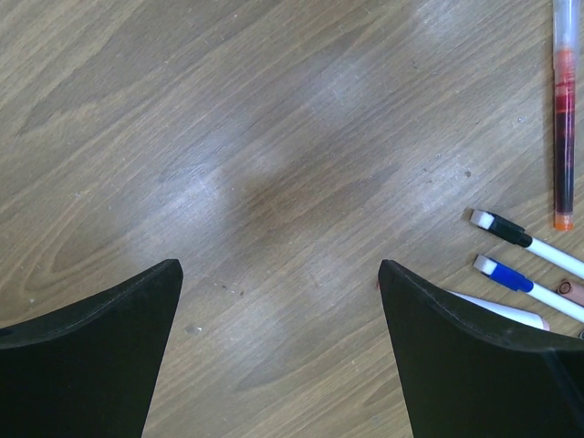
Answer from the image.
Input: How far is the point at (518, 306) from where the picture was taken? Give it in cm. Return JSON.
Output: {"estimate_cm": 25.0}
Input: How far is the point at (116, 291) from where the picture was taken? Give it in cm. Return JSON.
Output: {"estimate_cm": 10.6}
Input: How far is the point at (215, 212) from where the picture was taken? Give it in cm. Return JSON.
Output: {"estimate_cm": 23.0}
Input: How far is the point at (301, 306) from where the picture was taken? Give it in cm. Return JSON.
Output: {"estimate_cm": 24.5}
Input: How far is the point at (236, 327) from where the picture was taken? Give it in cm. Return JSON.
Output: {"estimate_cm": 24.7}
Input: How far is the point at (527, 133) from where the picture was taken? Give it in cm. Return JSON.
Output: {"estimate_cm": 22.6}
